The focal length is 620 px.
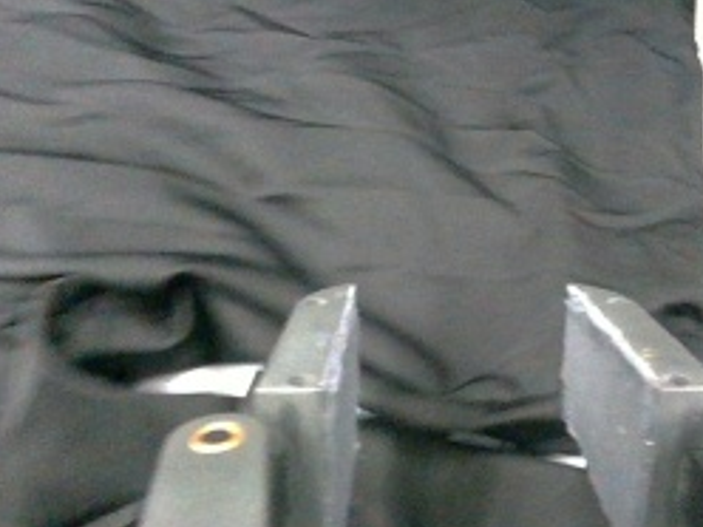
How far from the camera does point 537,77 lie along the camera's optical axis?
0.194 metres

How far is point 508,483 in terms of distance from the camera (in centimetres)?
12.9

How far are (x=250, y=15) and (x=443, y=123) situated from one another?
84mm

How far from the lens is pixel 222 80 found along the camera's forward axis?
0.200m

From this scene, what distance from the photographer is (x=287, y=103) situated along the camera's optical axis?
0.192 meters

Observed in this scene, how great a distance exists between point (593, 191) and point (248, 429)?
0.133 meters

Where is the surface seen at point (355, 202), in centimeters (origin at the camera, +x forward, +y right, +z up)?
(17.2, 0.2, 1.7)

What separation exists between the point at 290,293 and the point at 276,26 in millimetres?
111

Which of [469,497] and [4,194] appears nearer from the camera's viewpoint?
[469,497]

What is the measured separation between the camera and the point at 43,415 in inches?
5.07

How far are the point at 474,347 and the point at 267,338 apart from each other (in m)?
0.050

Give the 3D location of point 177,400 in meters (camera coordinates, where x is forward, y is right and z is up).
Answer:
(0.116, -0.032, -0.026)

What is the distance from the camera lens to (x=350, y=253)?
16.4 centimetres

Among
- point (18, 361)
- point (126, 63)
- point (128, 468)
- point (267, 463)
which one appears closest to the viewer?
point (267, 463)

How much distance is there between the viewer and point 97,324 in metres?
0.145

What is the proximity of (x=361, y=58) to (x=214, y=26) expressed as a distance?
5.5 centimetres

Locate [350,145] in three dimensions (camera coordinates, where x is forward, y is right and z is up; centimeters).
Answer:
(18.2, 0.0, 3.4)

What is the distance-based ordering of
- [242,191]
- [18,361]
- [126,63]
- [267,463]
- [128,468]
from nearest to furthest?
[267,463] < [128,468] < [18,361] < [242,191] < [126,63]

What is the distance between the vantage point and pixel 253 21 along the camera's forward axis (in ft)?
0.726

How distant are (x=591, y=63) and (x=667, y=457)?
0.157 m

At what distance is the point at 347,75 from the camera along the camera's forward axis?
0.653 feet

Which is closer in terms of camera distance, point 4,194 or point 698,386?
point 698,386

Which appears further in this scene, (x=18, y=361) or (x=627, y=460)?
(x=18, y=361)
